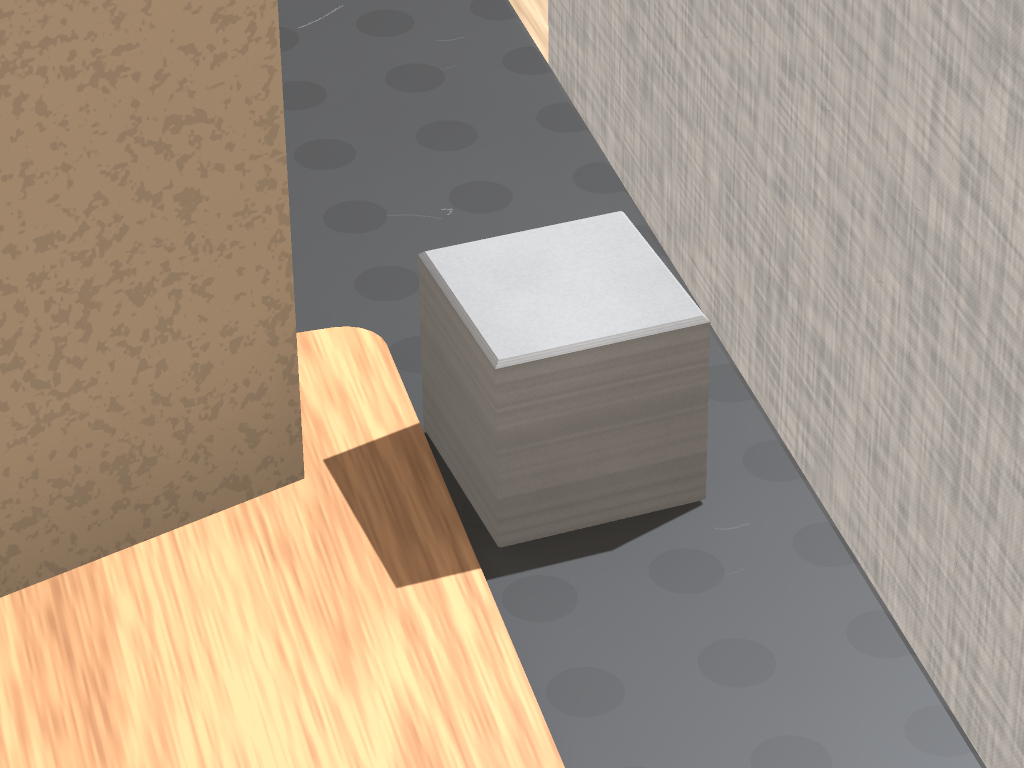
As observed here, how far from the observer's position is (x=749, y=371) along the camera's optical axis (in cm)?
149.6

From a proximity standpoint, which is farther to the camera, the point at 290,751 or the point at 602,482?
the point at 602,482

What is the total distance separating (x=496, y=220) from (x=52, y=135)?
0.597 ft

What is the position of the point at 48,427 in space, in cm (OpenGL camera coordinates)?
(-8.8, -0.8, -63.6)

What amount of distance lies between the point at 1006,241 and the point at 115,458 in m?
0.585

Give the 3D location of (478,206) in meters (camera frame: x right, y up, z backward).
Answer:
(-0.008, 0.041, -0.774)

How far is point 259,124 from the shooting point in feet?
2.070

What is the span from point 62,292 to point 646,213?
3.302ft

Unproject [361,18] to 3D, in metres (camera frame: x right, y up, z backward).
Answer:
(-0.038, 0.093, -0.851)

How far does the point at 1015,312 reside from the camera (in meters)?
1.177

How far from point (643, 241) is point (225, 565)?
0.348 feet

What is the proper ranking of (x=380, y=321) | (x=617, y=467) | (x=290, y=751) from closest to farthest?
(x=290, y=751)
(x=617, y=467)
(x=380, y=321)

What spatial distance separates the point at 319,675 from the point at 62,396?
72 millimetres

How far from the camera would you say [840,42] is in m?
1.307

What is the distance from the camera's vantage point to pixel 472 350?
2.138 ft

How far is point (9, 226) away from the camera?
609 millimetres

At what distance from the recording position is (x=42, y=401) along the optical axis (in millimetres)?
632

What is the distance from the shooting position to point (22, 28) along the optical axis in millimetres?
590

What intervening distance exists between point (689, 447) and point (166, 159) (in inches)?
4.79

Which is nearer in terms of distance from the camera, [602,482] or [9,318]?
[9,318]

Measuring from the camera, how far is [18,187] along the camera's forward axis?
1.988 feet

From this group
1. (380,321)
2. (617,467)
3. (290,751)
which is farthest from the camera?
(380,321)
